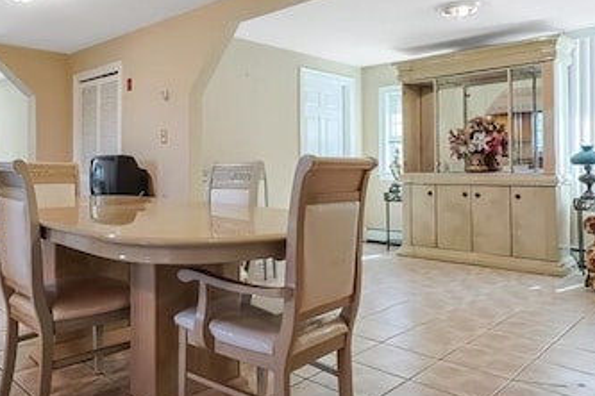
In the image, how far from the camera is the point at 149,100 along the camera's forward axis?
4.82 m

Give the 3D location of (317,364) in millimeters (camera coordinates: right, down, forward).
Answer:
(55, 577, 1804)

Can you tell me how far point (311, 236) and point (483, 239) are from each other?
14.1ft

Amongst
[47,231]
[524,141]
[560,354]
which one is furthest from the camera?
[524,141]

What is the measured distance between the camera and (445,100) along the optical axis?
6048mm

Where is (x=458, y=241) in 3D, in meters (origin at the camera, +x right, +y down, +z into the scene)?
(1.65, 0.45, 5.59)

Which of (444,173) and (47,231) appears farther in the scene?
(444,173)

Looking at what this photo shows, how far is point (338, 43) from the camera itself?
19.0ft

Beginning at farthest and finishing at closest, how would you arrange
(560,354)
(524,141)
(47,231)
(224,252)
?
1. (524,141)
2. (560,354)
3. (47,231)
4. (224,252)

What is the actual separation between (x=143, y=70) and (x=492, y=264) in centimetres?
399

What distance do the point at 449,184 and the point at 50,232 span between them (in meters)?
4.62

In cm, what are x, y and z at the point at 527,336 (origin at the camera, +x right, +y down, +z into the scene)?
(133, 80, 320)

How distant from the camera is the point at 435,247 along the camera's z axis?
227 inches

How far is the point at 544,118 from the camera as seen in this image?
514 cm

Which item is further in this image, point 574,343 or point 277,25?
point 277,25

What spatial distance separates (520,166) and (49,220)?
4855 millimetres

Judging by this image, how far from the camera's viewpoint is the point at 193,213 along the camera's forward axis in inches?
90.0

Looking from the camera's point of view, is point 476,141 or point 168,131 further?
point 476,141

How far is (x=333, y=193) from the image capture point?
1.63m

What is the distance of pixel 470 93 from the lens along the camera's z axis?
589 cm

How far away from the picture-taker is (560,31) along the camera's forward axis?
17.7ft

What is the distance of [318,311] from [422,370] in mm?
1229

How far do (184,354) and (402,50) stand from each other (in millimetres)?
5267
